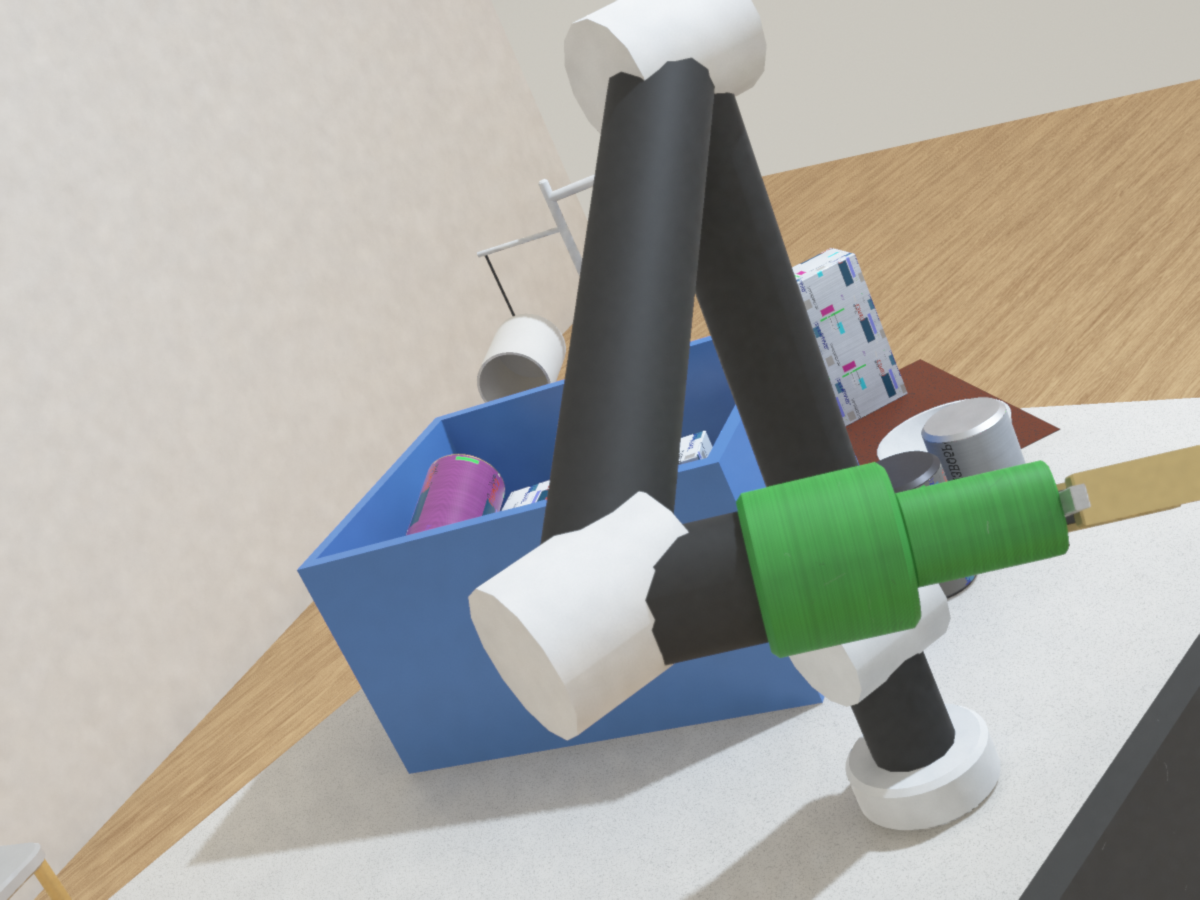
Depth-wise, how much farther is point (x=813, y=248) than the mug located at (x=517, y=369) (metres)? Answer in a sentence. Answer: Compared with the mug located at (x=517, y=369), point (x=813, y=248) is farther from the lens by 4.03 m.
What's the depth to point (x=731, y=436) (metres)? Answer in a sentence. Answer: From where the picture was taken, point (x=731, y=436) is about 1.14 m away.
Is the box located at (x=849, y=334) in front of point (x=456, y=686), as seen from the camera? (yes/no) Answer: no
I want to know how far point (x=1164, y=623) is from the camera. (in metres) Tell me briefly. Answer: The scene depth at point (x=1164, y=623) is 1.09 m.
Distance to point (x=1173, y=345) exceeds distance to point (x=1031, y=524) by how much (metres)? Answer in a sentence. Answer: Subtracting the depth of point (x=1031, y=524) from that of point (x=1173, y=345) gives 3.05 m.
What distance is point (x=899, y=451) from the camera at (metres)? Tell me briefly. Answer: Along the camera's viewing axis, point (x=899, y=451) is 1.47 m out.
